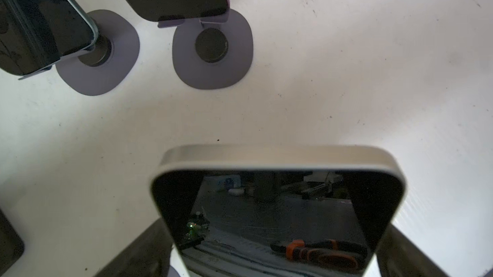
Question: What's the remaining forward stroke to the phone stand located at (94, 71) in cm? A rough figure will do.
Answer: 15 cm

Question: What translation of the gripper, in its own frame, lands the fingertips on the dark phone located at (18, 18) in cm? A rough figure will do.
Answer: Left: 17 cm; up: 7 cm; forward: 10 cm

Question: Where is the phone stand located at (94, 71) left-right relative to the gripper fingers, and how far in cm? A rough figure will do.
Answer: Left: 18 cm

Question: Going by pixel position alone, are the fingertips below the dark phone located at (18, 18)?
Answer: Yes

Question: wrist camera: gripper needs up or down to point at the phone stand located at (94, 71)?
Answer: Up

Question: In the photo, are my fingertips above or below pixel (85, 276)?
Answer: Above

